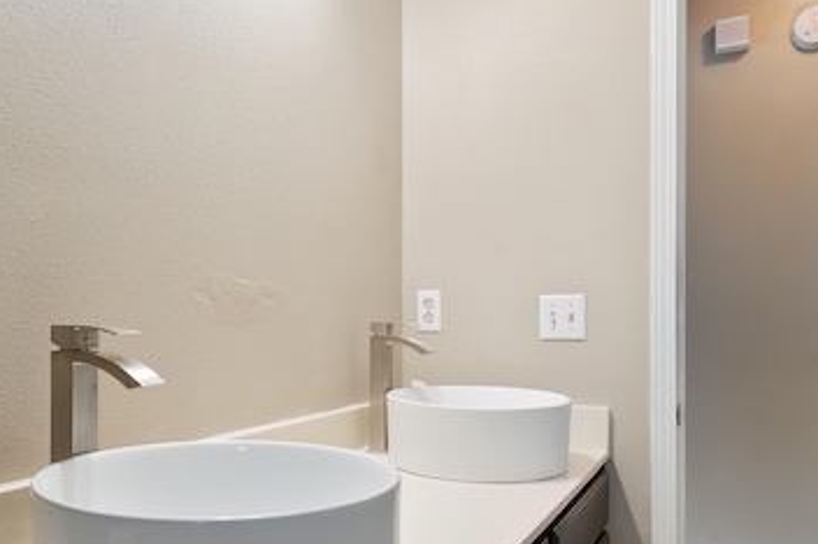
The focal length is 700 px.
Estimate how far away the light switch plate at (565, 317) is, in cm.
168.1
